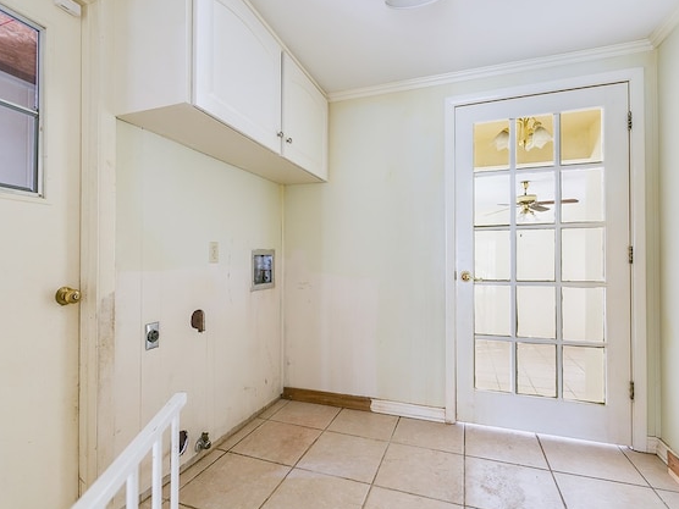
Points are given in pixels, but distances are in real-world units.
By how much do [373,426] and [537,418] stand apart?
983 mm

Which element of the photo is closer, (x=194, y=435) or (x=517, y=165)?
(x=194, y=435)

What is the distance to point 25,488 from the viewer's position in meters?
1.12

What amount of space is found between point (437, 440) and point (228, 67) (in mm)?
2195

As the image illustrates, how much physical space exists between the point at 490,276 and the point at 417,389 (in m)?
0.88

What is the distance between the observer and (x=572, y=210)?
1.93 metres

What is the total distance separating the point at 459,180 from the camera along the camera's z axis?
212cm

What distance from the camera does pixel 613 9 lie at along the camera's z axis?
157cm

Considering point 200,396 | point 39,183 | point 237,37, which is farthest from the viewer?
point 200,396

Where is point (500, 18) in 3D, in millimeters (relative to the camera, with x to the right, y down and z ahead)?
(795, -1165, 1647)

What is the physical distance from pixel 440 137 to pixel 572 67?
0.80 metres

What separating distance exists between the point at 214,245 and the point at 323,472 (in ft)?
4.27

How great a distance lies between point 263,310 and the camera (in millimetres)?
2280

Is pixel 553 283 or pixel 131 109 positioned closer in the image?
pixel 131 109

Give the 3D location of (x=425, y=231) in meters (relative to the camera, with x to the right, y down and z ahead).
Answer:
(0.57, -0.15, 2.18)

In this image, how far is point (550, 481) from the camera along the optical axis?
61.2 inches

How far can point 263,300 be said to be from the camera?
2285mm

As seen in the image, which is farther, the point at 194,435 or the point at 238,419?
the point at 238,419

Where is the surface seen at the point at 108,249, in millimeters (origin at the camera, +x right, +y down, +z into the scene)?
(-907, -18, 1302)

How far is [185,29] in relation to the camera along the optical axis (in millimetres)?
1238

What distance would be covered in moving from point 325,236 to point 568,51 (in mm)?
1817

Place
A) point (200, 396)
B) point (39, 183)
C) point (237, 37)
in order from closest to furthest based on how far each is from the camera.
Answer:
1. point (39, 183)
2. point (237, 37)
3. point (200, 396)

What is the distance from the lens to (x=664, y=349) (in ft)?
5.68
